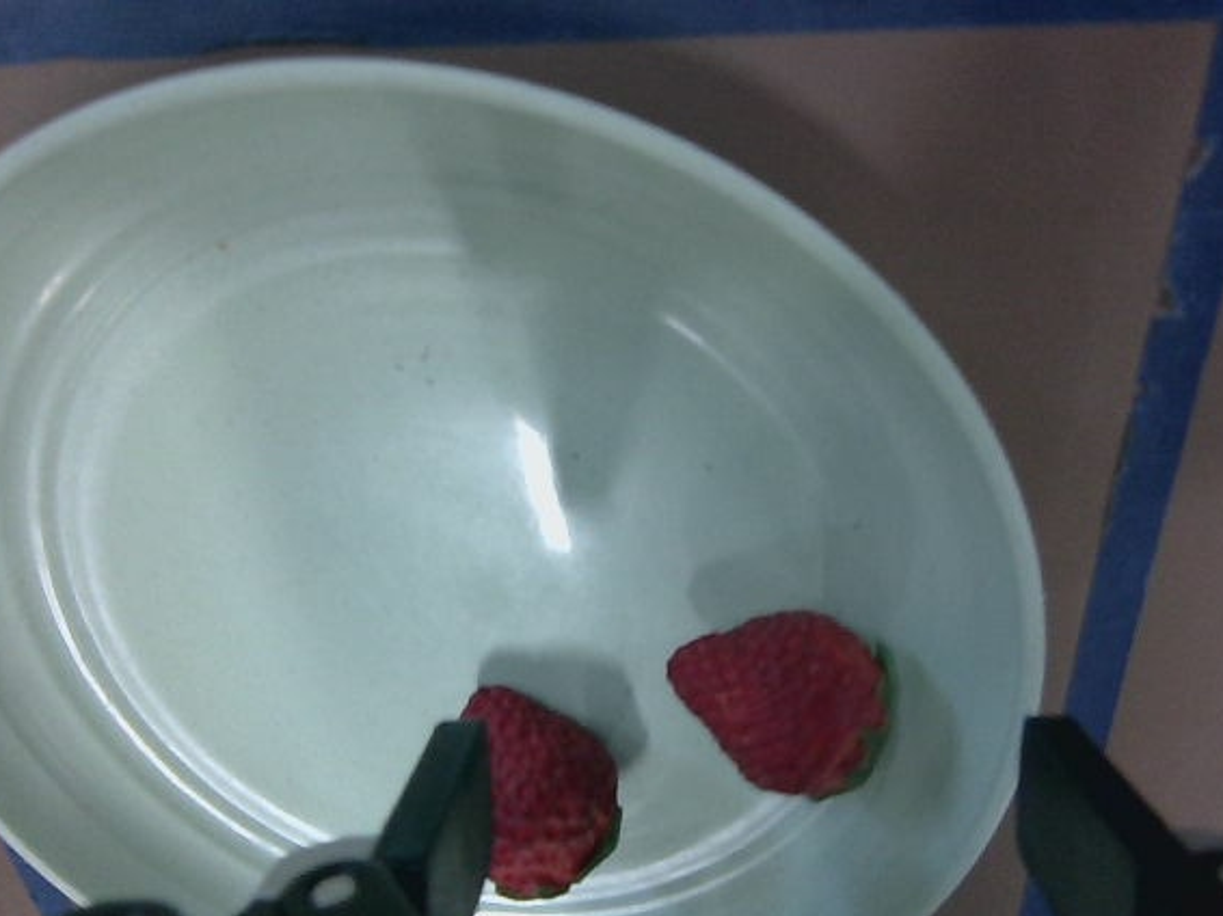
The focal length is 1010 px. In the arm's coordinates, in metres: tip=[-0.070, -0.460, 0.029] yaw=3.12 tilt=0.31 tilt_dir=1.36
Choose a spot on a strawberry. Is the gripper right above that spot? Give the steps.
Strawberry: at (785, 690)
Spot straight below the gripper: (754, 732)
Error right in the image ≈ 0.005 m
Error up in the image ≈ 0.006 m
Image right, in the arm's axes = (cos(yaw), sin(yaw)) = (cos(3.12), sin(3.12)) = (-1.000, 0.022)
Image up, in the arm's axes = (-sin(yaw), cos(yaw)) = (-0.022, -1.000)
Move = error right * image right + error up * image up = 0.005 * (-1.000, 0.022) + 0.006 * (-0.022, -1.000) = (-0.005, -0.006) m
Target = tip + move = (-0.070, -0.460) + (-0.005, -0.006) = (-0.075, -0.466) m
Length of the move = sqrt((-0.005)^2 + (-0.006)^2) = 0.008 m
Lined up (within 0.02 m)? 0.008 < 0.02, so yes
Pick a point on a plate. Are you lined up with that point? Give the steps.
Plate: at (407, 383)
Spot straight below the gripper: (754, 732)
Error right in the image ≈ -0.054 m
Error up in the image ≈ 0.054 m
Image right, in the arm's axes = (cos(yaw), sin(yaw)) = (cos(3.12), sin(3.12)) = (-1.000, 0.022)
Image up, in the arm's axes = (-sin(yaw), cos(yaw)) = (-0.022, -1.000)
Move = error right * image right + error up * image up = -0.054 * (-1.000, 0.022) + 0.054 * (-0.022, -1.000) = (0.053, -0.055) m
Target = tip + move = (-0.070, -0.460) + (0.053, -0.055) = (-0.017, -0.515) m
Length of the move = sqrt(0.053^2 + (-0.055)^2) = 0.076 m
Lined up (within 0.02 m)? 0.076 >= 0.02, so no
